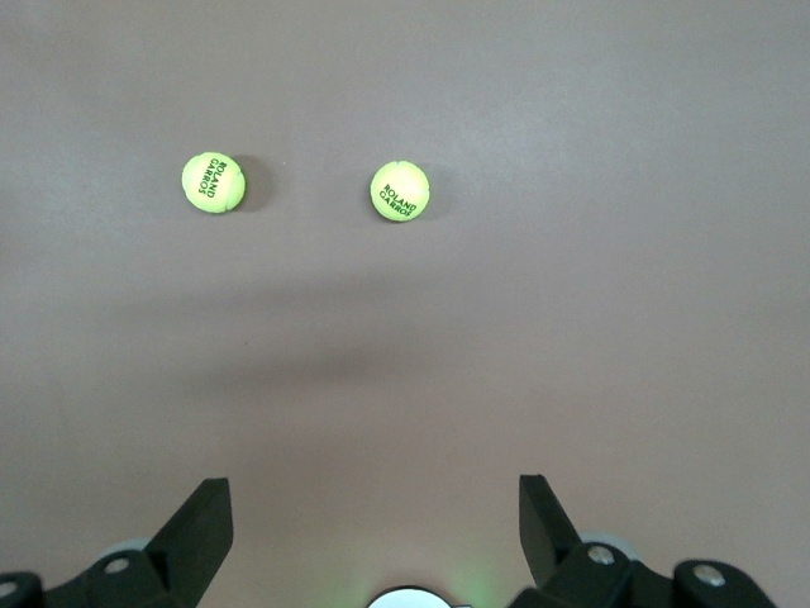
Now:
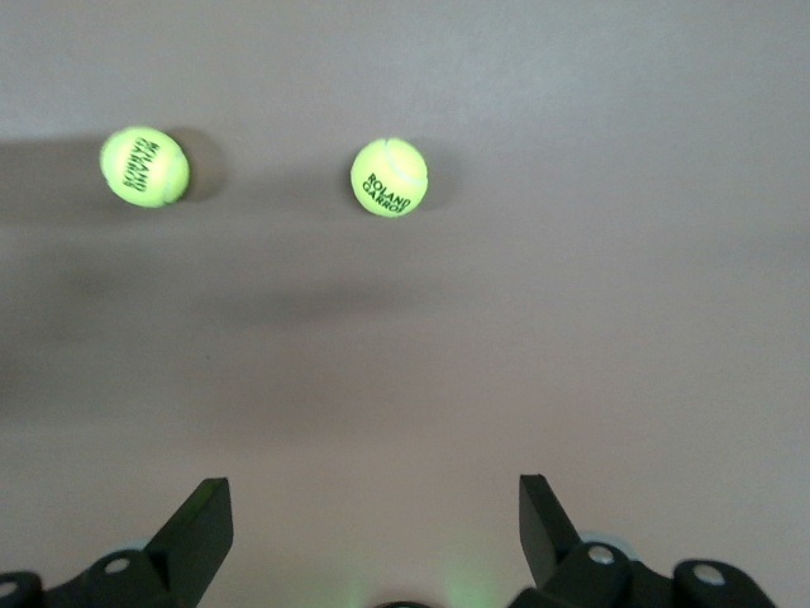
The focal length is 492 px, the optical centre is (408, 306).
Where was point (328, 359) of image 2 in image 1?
[347, 343]
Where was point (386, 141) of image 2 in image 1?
[398, 162]
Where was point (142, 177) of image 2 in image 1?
[213, 186]
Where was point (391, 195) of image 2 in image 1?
[401, 201]
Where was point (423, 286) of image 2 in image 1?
[426, 281]
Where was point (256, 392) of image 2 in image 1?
[285, 373]
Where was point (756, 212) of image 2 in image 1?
[689, 220]
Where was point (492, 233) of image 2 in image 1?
[481, 237]
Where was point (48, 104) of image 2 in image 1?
[144, 138]
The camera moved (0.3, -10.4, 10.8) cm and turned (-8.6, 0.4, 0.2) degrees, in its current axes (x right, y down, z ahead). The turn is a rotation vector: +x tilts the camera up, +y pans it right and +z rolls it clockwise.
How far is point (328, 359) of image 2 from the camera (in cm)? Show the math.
In image 1: (347, 343)
Lens distortion: small
Corrected for the turn = (347, 343) rotated by (8.6, -0.4, -0.2) degrees = (344, 269)
Disparity in y = 269 − 359 = -90 px
Pixels from centre = 269 − 306 = -37 px
Depth = (focal length × move down − pixels from centre × move ahead) / disparity = (492 × (-10.4) − (-37) × 10.8) / (-90) = (-5116.8 − (-399.6)) / (-90) = -4717.2 / (-90) = 52.4 cm
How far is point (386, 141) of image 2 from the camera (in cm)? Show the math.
In image 1: (398, 162)
Lens distortion: small
Corrected for the turn = (398, 162) rotated by (8.6, -0.4, -0.2) degrees = (393, 77)
Disparity in y = 77 − 141 = -64 px
Pixels from centre = 77 − 306 = -229 px
Depth = (focal length × move down − pixels from centre × move ahead) / disparity = (492 × (-10.4) − (-229) × 10.8) / (-64) = (-5116.8 − (-2473.2)) / (-64) = -2643.6 / (-64) = 41.3 cm
